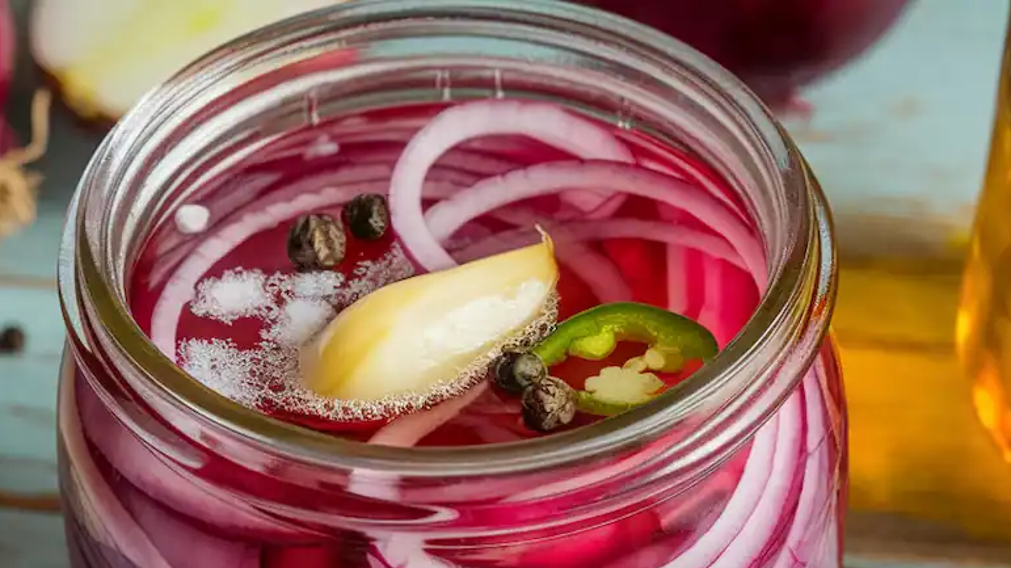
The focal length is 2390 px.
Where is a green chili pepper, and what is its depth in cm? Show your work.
Position in the image: (632, 329)
Opposite edges: (540, 360), (715, 340)
Apparent span = √((715 − 540)² + (360 − 340)²) = 176 px
Actual span ≈ 1.9 cm
Distance from the camera = focal length × actual span ÷ apparent span = 2390 × 1.9 ÷ 176 = 25.8 cm
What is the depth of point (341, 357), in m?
0.26
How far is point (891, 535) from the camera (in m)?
0.34
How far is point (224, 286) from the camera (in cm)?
28.0
